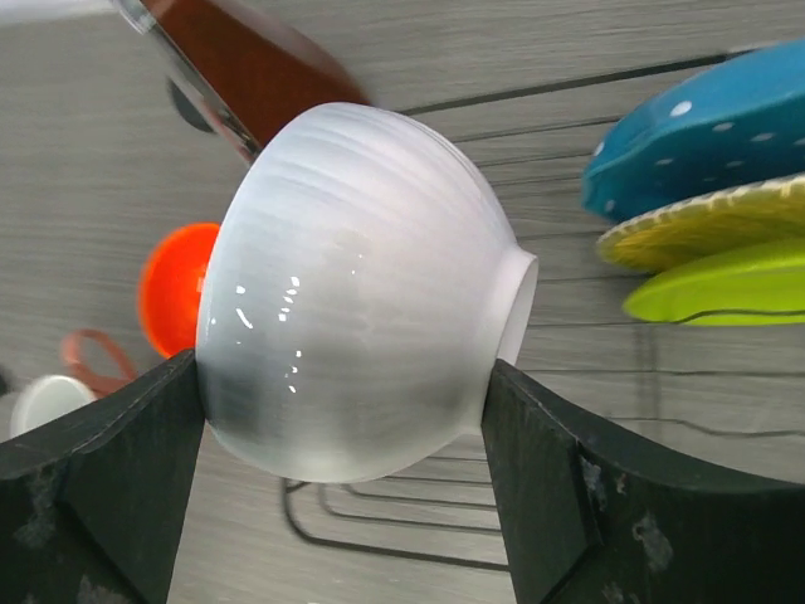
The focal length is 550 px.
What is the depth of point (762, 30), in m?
0.356
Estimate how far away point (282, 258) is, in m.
0.121
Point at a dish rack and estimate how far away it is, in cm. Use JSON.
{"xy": [418, 503], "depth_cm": 40.1}
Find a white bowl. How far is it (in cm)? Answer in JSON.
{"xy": [374, 276], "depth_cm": 12.0}
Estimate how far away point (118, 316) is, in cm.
51.2
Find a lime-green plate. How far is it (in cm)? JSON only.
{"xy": [791, 279], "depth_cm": 23.5}
